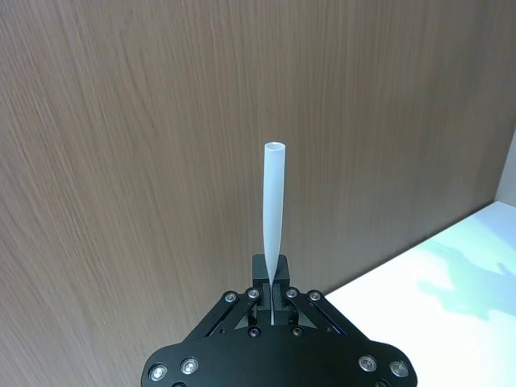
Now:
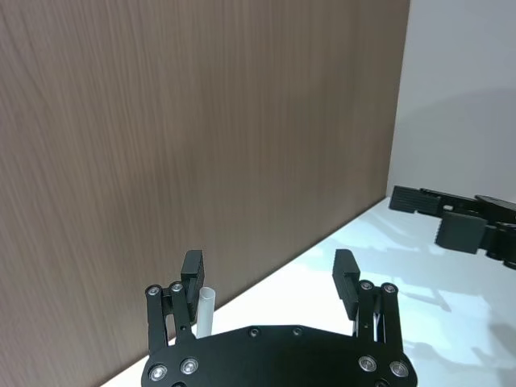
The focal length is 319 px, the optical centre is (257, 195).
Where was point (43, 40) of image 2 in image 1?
[156, 73]
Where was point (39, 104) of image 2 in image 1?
[151, 131]
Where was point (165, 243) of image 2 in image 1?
[253, 250]
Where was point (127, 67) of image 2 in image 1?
[227, 87]
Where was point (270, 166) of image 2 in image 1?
[363, 173]
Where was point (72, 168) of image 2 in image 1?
[176, 186]
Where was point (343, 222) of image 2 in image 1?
[440, 228]
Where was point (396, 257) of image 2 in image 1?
[502, 278]
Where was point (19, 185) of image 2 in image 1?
[134, 202]
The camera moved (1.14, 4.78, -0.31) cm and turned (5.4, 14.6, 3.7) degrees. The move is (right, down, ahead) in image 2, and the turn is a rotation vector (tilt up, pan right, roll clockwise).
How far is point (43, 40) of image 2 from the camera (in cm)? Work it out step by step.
Match in image 1: (156, 73)
Lens distortion: small
With the camera's turn undone = (156, 73) rotated by (-5.4, -14.6, -3.7) degrees = (54, 104)
Shift in y = 104 - 40 = 64 px
Pixels from centre = 104 - 195 = -91 px
Depth = (focal length * move down - pixels from centre * move ahead) / shift = (319 * 4.78 - (-91) * (-0.31)) / 64 = (1524.82 - 28.21) / 64 = 1496.61 / 64 = 23.4 cm
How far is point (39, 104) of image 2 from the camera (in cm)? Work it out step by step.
Match in image 1: (151, 131)
Lens distortion: small
With the camera's turn undone = (151, 131) rotated by (-5.4, -14.6, -3.7) degrees = (49, 166)
Shift in y = 166 - 104 = 62 px
Pixels from centre = 166 - 195 = -29 px
Depth = (focal length * move down - pixels from centre * move ahead) / shift = (319 * 4.78 - (-29) * (-0.31)) / 62 = (1524.82 - 8.99) / 62 = 1515.83 / 62 = 24.4 cm
